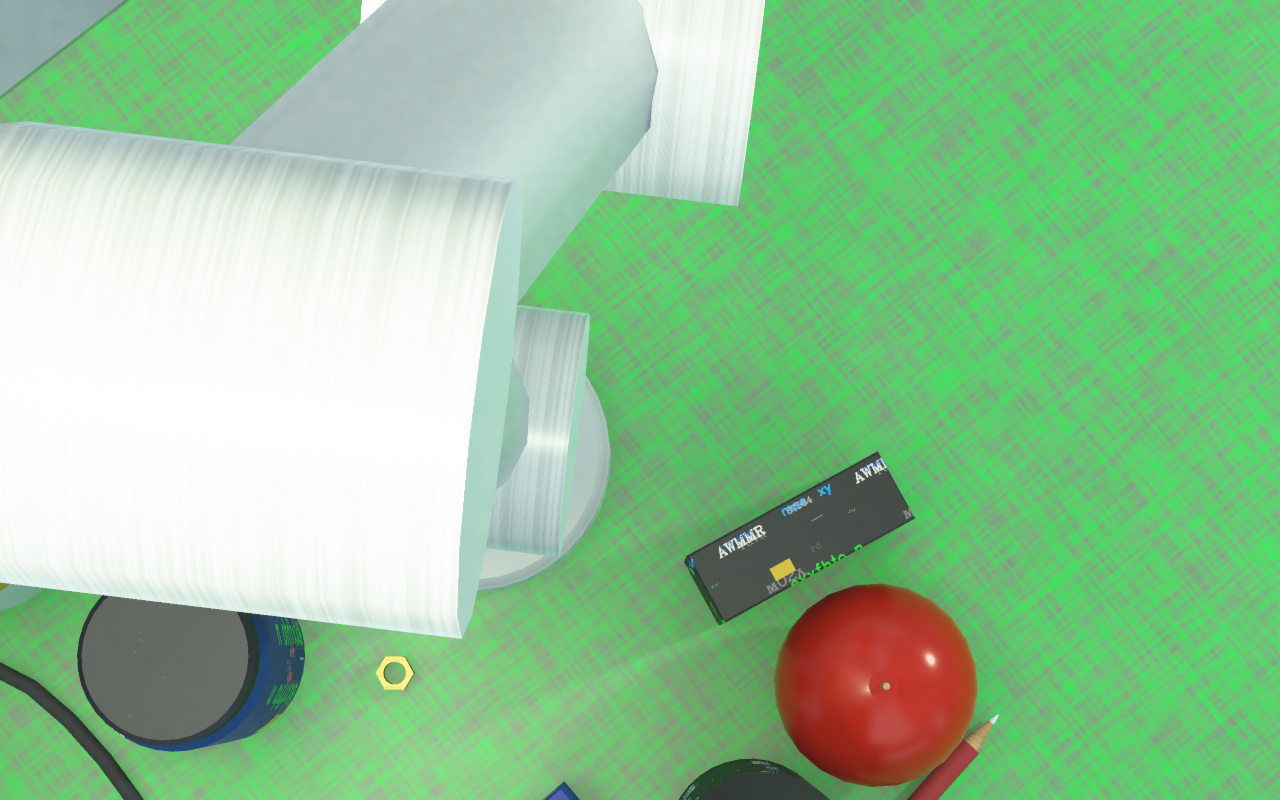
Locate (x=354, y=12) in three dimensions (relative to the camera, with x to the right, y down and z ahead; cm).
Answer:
(-11.5, -15.6, 102.4)

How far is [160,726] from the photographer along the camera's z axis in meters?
0.878

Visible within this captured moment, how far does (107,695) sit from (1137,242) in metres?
0.439

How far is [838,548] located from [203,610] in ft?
0.760

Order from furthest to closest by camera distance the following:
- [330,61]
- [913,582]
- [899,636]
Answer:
[913,582]
[899,636]
[330,61]

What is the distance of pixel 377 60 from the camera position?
489 millimetres

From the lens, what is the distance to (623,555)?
3.287 ft

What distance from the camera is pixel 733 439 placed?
39.62 inches

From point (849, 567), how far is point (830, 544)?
0.069 meters

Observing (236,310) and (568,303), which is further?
(568,303)

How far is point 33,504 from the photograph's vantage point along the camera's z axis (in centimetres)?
41.2

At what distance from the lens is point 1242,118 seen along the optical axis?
1019mm

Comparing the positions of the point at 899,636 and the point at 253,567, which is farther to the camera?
the point at 899,636

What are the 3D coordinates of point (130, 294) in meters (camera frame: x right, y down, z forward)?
(-0.081, -0.017, 0.405)

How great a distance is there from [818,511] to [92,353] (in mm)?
556

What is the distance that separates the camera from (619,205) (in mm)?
1016

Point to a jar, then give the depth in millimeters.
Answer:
(187, 671), 880 millimeters

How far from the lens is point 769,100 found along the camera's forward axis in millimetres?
1020
